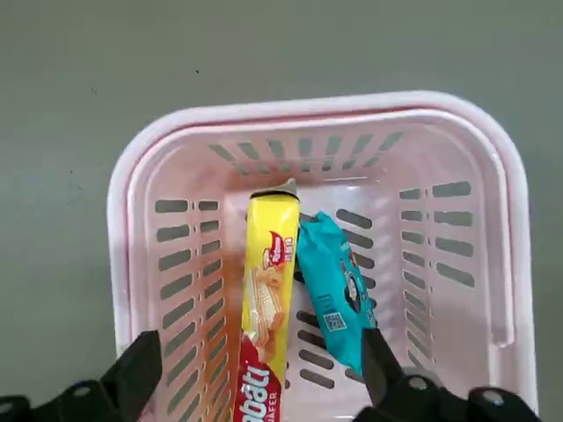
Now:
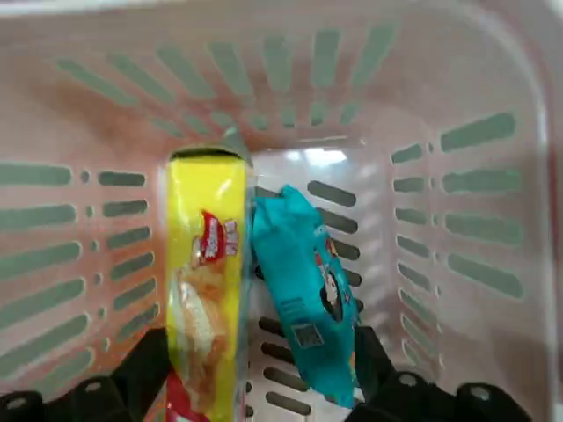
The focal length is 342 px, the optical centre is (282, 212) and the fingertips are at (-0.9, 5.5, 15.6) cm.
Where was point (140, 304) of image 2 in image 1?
[215, 296]
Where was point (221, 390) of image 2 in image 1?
[279, 349]
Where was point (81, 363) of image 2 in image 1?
[191, 330]
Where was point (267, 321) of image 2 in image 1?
[304, 313]
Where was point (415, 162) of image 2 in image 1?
[416, 200]
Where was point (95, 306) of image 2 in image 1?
[197, 293]
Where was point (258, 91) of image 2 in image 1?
[314, 155]
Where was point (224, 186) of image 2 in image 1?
[285, 216]
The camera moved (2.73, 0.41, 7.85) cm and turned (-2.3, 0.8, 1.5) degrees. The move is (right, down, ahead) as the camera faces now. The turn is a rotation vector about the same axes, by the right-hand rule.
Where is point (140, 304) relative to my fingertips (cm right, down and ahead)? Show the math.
Match in image 1: (215, 296)
Lens distortion: small
Without the rotation = (215, 296) rotated by (2.3, -0.8, -1.5) degrees = (213, 284)
Parallax in x = 213 - 140 = 73 px
Pixels from centre = 213 - 282 = -69 px
Depth = (focal length · move right - pixels from centre · move ahead) / parallax = (342 · 2.73 - (-69) · 7.85) / 73 = (933.66 - (-541.65)) / 73 = 1475.31 / 73 = 20.2 cm
Right of the camera = (x - centre x) · depth / focal length = (140 - 282) · 20.2 / 342 = -8.4 cm
Down from the camera = (y - centre y) · depth / focal length = (304 - 212) · 20.2 / 342 = 5.4 cm
From the fingertips = (right, down, depth) - fingertips = (-8.4, 5.4, 20.2) - (-0.9, 5.5, 15.6) = (-7.5, -0.1, 4.6) cm
Between the fingers? no
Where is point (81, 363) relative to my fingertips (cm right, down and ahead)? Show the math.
Match in image 1: (191, 330)
Lens distortion: small
Without the rotation = (191, 330) rotated by (2.3, -0.8, -1.5) degrees = (190, 318)
Parallax in x = 190 - 81 = 109 px
Pixels from centre = 190 - 282 = -92 px
Depth = (focal length · move right - pixels from centre · move ahead) / parallax = (342 · 2.73 - (-92) · 7.85) / 109 = (933.66 - (-722.2)) / 109 = 1655.86 / 109 = 15.2 cm
Right of the camera ≈ -9.1 cm
Down from the camera ≈ 6.8 cm
From the fingertips = (right, down, depth) - fingertips = (-9.1, 6.8, 15.2) - (-0.9, 5.5, 15.6) = (-8.2, 1.3, -0.4) cm
Between the fingers? no
